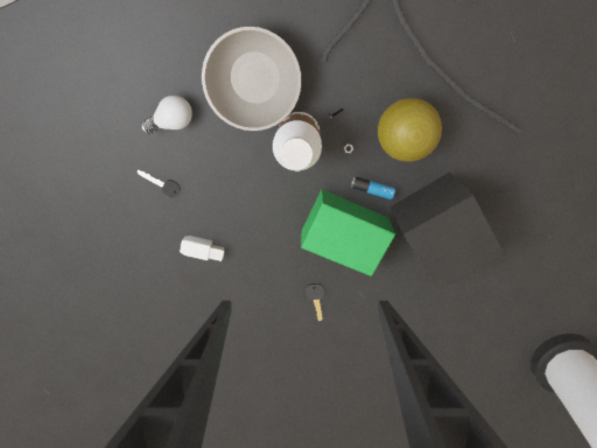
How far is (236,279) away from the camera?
59.8cm

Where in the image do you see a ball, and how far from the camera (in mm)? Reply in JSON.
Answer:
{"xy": [409, 130], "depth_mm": 454}

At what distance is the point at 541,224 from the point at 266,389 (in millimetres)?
436

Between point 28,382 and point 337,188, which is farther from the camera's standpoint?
point 28,382

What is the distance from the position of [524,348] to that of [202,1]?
0.599m

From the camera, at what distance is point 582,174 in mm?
535

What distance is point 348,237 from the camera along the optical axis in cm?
51.4

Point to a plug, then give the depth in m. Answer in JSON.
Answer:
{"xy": [201, 249], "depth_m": 0.562}

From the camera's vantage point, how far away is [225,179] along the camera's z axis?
546 mm

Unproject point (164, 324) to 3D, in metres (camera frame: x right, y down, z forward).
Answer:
(-0.185, 0.140, 0.628)

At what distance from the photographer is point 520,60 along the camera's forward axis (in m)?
0.489

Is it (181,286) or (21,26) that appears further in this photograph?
(181,286)

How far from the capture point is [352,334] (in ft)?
2.058

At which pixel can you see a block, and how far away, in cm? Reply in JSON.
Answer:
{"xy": [346, 232], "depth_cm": 51.2}

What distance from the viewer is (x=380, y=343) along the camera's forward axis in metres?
0.632

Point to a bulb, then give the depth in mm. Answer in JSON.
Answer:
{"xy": [169, 114], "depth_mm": 483}

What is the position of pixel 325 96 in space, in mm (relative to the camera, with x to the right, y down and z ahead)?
(31, -143, 507)

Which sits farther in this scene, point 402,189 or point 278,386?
point 278,386

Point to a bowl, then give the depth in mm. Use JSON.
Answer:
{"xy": [251, 78], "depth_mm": 498}

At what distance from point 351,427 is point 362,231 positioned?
35.2cm

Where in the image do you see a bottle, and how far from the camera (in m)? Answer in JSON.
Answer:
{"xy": [297, 141], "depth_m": 0.425}

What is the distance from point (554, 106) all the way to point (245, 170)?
1.172ft

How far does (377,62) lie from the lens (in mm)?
493
